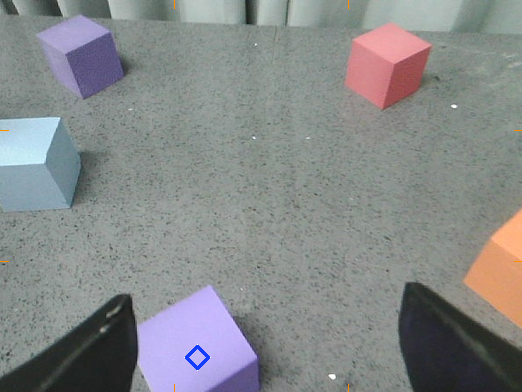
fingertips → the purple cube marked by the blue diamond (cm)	15.9
